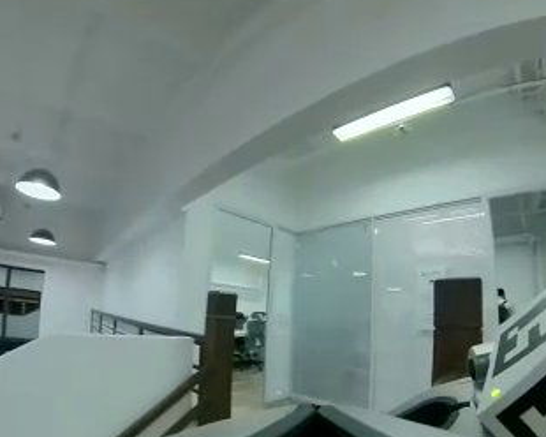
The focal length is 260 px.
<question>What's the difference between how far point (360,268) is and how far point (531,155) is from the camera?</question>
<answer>106 centimetres</answer>
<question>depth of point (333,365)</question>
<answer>280 centimetres</answer>
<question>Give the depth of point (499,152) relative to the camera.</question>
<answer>210 centimetres</answer>
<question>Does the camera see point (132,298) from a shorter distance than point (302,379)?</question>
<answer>no</answer>
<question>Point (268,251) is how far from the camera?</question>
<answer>360 centimetres</answer>
